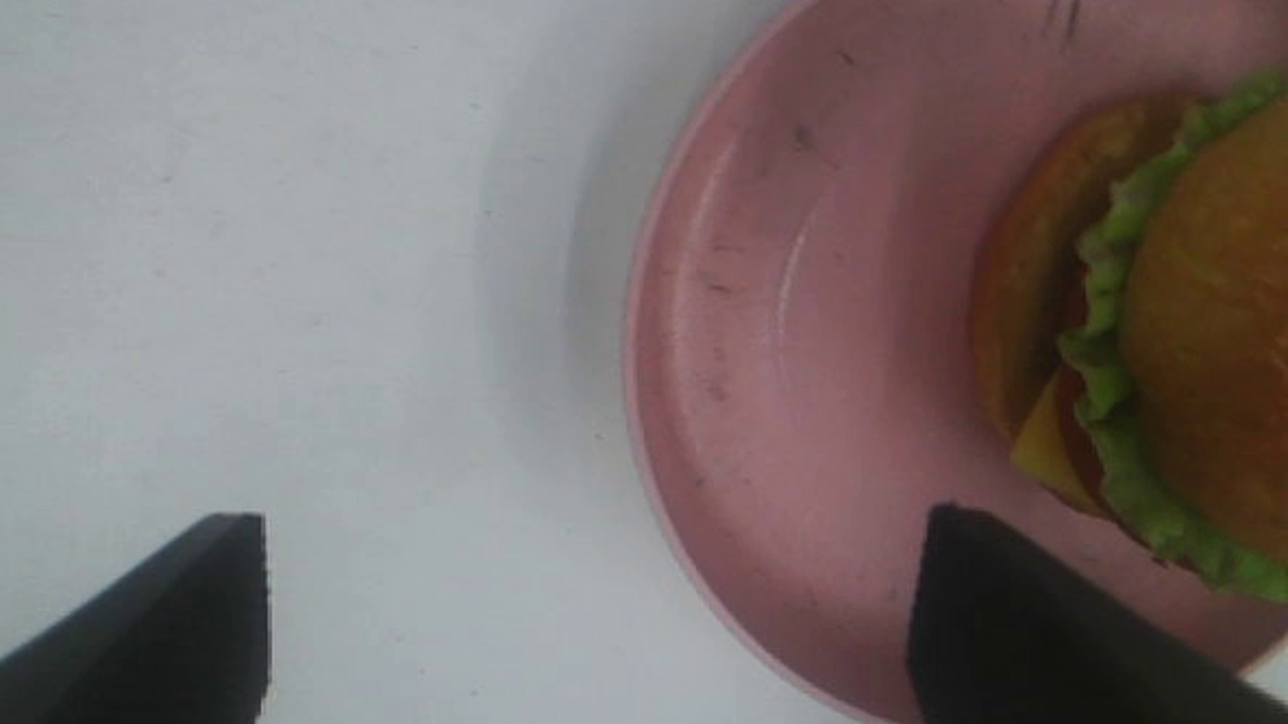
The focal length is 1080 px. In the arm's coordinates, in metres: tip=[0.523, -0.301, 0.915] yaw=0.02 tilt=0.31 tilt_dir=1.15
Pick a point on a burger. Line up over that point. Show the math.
Burger: at (1130, 272)
Where the gripper would land: (500, 388)
Gap right in the picture ≈ 0.131 m
Gap up in the picture ≈ 0.029 m
Picture right, in the arm's axes = (cos(yaw), sin(yaw)) = (cos(0.02), sin(0.02)) = (1.000, 0.020)
Picture up, in the arm's axes = (-sin(yaw), cos(yaw)) = (-0.020, 1.000)
Move = gap right × picture right + gap up × picture up = 0.131 × (1.000, 0.020) + 0.029 × (-0.020, 1.000) = (0.130, 0.032) m
New position = tip + move = (0.523, -0.301) + (0.130, 0.032) = (0.653, -0.269) m
Length of the move = √(0.130² + 0.032²) = 0.134 m
Lined up to begin with (within 0.02 m)? 0.134 ≥ 0.02, so no
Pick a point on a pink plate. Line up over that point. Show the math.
Pink plate: at (806, 416)
Where the gripper would land: (500, 388)
Gap right in the picture ≈ 0.075 m
Gap up in the picture ≈ -0.008 m
Picture right, in the arm's axes = (cos(yaw), sin(yaw)) = (cos(0.02), sin(0.02)) = (1.000, 0.020)
Picture up, in the arm's axes = (-sin(yaw), cos(yaw)) = (-0.020, 1.000)
Move = gap right × picture right + gap up × picture up = 0.075 × (1.000, 0.020) + (-0.008) × (-0.020, 1.000) = (0.075, -0.007) m
New position = tip + move = (0.523, -0.301) + (0.075, -0.007) = (0.598, -0.308) m
Length of the move = √(0.075² + (-0.007)²) = 0.075 m
Lined up to begin with (within 0.02 m)? 0.075 ≥ 0.02, so no
